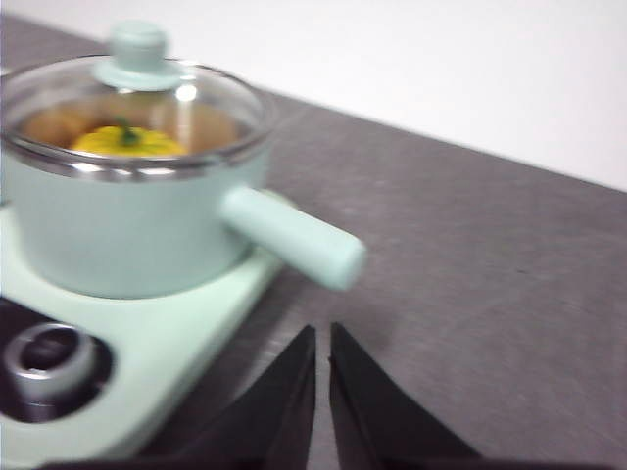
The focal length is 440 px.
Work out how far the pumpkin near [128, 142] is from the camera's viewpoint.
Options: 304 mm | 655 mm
304 mm
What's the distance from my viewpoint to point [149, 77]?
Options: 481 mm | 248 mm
248 mm
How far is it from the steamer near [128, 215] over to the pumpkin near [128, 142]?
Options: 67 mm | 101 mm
101 mm
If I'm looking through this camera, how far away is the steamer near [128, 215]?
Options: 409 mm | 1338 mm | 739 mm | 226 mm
226 mm
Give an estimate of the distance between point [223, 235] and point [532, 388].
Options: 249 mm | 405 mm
249 mm
